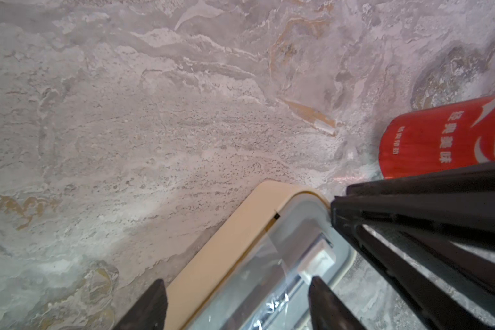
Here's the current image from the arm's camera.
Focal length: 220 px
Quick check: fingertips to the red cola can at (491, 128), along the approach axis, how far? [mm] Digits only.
48

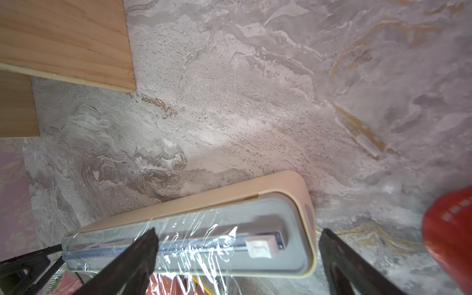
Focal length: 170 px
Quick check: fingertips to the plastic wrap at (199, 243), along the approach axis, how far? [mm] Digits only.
19

